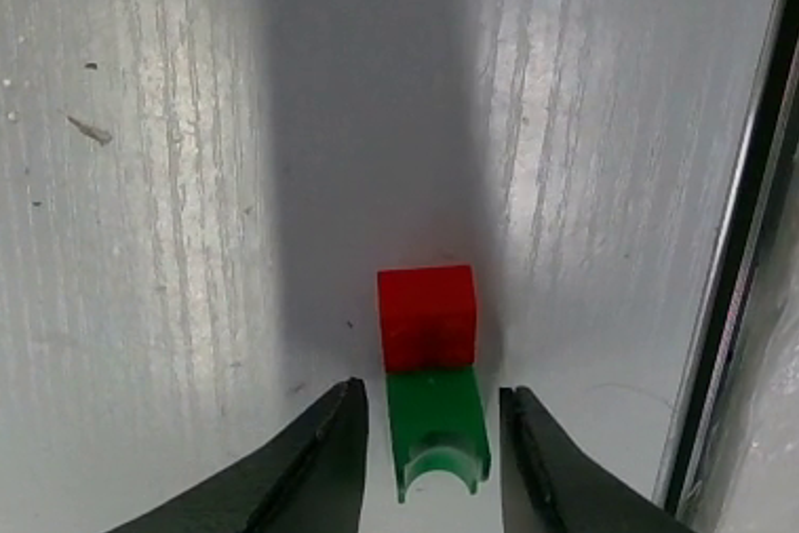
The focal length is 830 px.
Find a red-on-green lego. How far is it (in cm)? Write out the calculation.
Position in the image: (426, 306)
Opposite edges: (424, 267), (442, 469)
Size in pixels = √((442 - 424)² + (469 - 267)²) = 203 px
True size ≈ 3.4 cm
Distance from the camera = focal length · true size / size in pixels = 830 · 3.4 / 203 = 13.9 cm
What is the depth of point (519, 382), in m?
0.162
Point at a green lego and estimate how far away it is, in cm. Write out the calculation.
Position in the image: (435, 409)
Opposite edges: (393, 437), (483, 428)
Size in pixels = √((483 - 393)² + (437 - 428)²) = 90 px
True size ≈ 1.5 cm
Distance from the camera = focal length · true size / size in pixels = 830 · 1.5 / 90 = 13.8 cm
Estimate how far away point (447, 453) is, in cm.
13.6
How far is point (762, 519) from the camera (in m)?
0.179
